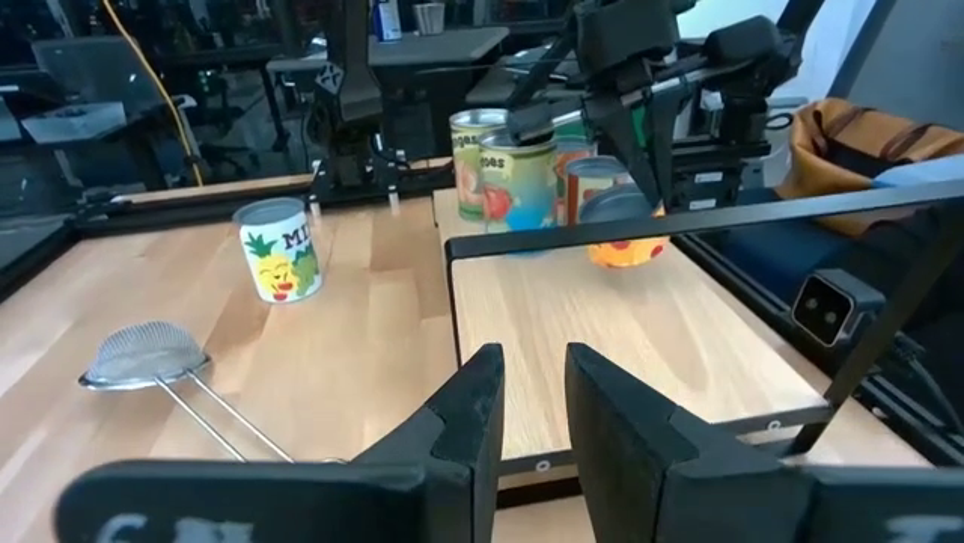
Report the distance the yellow-green labelled can seen at x=517, y=168 lies ahead of the fingertips along the gripper's heading. I need it in inches. Round it.
Answer:
12
How far left or right should I steer the arm to line up with the pineapple can seen at x=273, y=219 (inches)? Round it.
Answer:
left 8
how much further forward from the jaw tips to the pineapple can seen at x=273, y=219
I need it in inches. Round it.
Answer:
13
